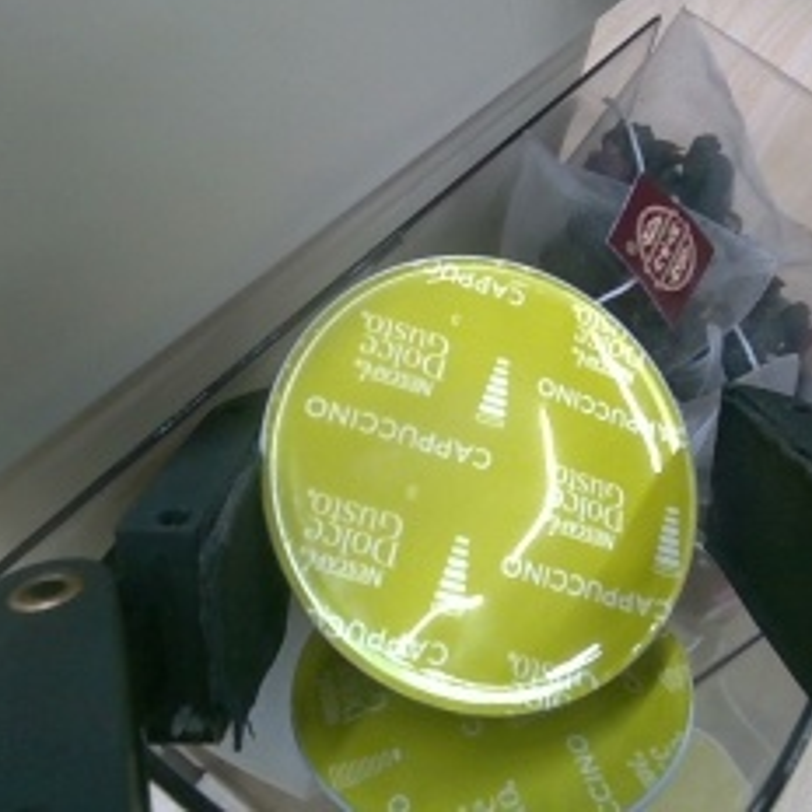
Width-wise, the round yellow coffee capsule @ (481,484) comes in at 44mm.
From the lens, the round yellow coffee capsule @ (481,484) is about 77mm away.
